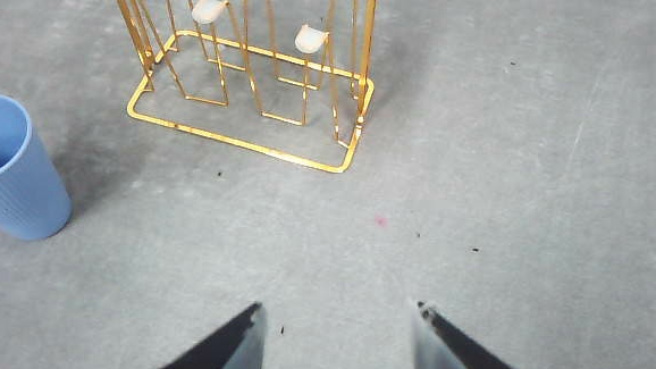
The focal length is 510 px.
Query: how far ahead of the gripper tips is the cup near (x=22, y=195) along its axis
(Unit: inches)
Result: 9.5 inches ahead.
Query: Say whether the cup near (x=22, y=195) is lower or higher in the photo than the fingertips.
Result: The cup near (x=22, y=195) is higher in the photo.
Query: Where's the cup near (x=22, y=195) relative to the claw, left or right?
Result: Should be left.
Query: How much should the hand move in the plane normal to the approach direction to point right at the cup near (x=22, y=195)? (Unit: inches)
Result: It's 9.4 inches left and 2.0 inches down in the gripper's frame.
